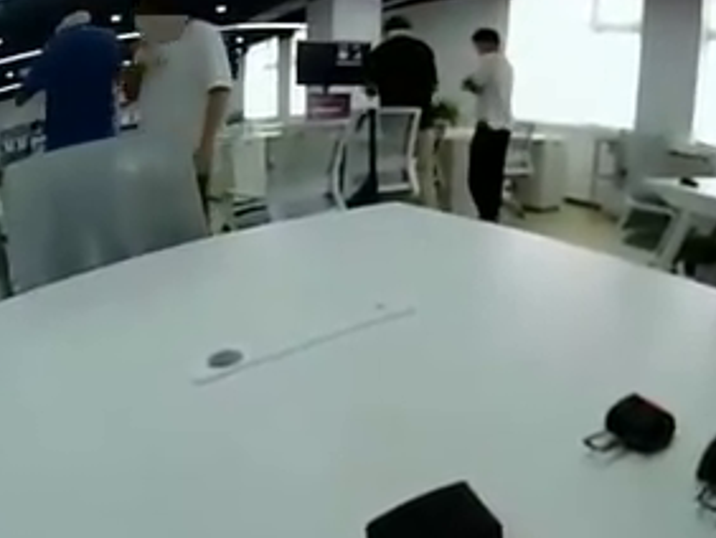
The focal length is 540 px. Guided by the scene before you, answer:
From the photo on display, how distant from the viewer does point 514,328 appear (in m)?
0.60

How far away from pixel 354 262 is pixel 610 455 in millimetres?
560

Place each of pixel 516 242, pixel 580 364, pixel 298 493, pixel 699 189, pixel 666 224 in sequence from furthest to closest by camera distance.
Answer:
pixel 666 224 > pixel 699 189 > pixel 516 242 > pixel 580 364 > pixel 298 493

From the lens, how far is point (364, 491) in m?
0.35

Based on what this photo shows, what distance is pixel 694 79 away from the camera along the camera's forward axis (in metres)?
3.63

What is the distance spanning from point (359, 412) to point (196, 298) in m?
0.40

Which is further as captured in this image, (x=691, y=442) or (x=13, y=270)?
(x=13, y=270)

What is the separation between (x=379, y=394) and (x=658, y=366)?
294mm

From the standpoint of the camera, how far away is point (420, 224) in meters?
1.09

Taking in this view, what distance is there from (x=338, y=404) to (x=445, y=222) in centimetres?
70.8

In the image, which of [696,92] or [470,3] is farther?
[470,3]

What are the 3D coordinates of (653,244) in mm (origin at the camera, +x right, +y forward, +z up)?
(1393, 2290, 157)

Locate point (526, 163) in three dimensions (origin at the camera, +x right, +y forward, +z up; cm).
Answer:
(142.2, 444.9, 94.7)

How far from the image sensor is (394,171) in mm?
2977

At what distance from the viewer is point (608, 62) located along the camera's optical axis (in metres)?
4.34

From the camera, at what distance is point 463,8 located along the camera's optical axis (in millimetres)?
5678

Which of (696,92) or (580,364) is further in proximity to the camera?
(696,92)

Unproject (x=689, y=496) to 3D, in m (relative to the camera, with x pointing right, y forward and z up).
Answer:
(0.236, 0.307, -0.159)

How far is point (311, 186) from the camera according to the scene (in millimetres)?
2637

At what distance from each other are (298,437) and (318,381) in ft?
0.30

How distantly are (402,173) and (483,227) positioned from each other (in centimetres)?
199.9

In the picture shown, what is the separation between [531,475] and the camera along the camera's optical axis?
0.35 m

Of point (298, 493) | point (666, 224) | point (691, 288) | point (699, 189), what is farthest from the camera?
point (666, 224)
